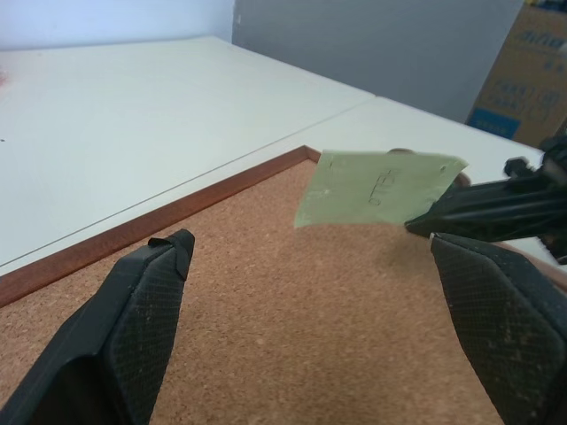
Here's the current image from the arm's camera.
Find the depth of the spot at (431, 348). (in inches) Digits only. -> 6.9
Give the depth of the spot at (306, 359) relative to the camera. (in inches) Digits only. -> 6.2
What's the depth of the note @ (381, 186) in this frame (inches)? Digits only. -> 6.9
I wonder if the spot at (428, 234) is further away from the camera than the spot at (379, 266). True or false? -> False
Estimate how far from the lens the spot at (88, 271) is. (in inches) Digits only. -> 7.0
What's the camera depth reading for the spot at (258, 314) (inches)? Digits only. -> 6.8
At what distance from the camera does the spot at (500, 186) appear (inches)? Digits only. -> 7.0
